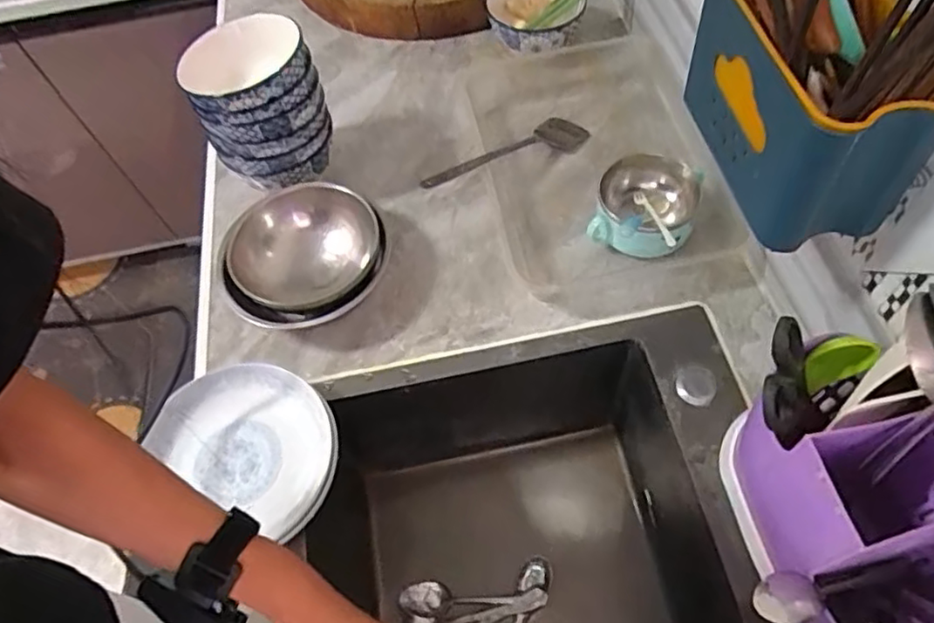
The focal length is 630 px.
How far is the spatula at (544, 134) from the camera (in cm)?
75.5
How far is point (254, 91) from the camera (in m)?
0.661
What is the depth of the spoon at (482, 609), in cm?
72.3
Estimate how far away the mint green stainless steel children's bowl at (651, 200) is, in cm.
71.5
